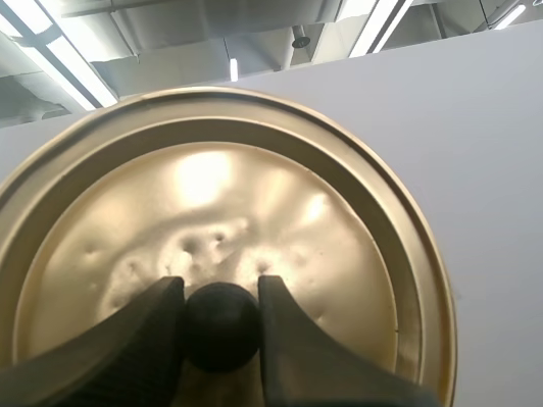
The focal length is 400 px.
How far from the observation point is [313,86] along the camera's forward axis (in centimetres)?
40.3

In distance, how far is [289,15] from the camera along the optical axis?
89.69 inches

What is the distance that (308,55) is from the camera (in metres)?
2.789

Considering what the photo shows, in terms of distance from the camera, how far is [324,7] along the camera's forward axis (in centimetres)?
223.6

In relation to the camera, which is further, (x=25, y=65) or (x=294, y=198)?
(x=25, y=65)

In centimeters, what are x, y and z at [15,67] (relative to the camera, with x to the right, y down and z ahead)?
(-174.9, -92.9, 263.8)

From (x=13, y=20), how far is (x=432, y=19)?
286.3 centimetres

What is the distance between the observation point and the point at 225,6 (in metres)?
2.085

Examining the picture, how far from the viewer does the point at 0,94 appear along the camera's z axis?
3.048 meters

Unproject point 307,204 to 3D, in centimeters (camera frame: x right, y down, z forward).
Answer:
(1.4, 0.0, 15.1)

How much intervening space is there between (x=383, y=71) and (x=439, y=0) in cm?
246.2

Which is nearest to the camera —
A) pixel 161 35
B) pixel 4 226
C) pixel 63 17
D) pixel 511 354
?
pixel 4 226

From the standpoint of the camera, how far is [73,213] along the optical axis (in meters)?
0.141

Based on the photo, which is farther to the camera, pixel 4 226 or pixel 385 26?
pixel 385 26

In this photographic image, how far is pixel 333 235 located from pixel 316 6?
2.361 metres

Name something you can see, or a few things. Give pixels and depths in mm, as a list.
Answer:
- golden lid (207, 207): 147 mm

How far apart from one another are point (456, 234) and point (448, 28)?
129.78 inches

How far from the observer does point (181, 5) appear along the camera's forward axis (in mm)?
2033
